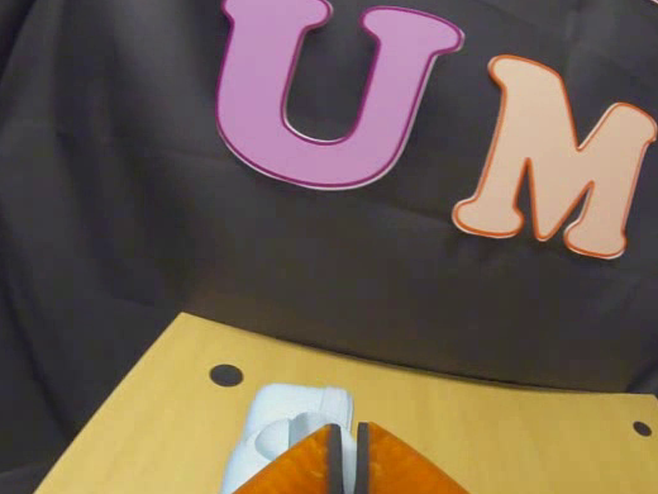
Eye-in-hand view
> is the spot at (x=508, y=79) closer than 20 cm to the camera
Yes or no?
No
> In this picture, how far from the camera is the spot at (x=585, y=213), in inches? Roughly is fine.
21 in
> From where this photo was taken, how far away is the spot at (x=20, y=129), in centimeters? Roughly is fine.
53 cm
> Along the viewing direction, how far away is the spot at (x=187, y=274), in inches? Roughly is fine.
26 in
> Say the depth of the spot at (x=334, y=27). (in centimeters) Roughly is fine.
45 cm
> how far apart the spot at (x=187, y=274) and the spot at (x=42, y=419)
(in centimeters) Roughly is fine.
65 cm
